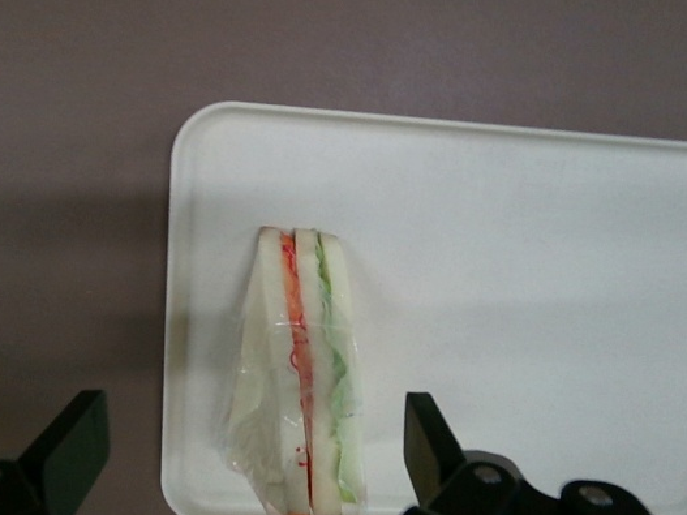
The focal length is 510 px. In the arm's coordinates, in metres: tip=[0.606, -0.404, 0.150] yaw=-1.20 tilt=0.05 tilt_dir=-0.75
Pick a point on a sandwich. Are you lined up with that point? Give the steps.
Sandwich: pixel (303, 373)
Spot straight below the gripper: (264, 307)
Error right in the picture ≈ 0.019 m
Error up in the picture ≈ -0.027 m
Picture right, in the arm's axes = (cos(yaw), sin(yaw)) = (cos(-1.20), sin(-1.20)) = (0.362, -0.932)
Picture up, in the arm's axes = (-sin(yaw), cos(yaw)) = (0.932, 0.362)
Move = error right * picture right + error up * picture up = 0.019 * (0.362, -0.932) + (-0.027) * (0.932, 0.362) = (-0.018, -0.027) m
Goal = tip + move = (0.606, -0.404) + (-0.018, -0.027) = (0.588, -0.431) m
Distance to move = sqrt((-0.018)^2 + (-0.027)^2) = 0.032 m
Lined up (within 0.02 m)? 0.032 >= 0.02, so no
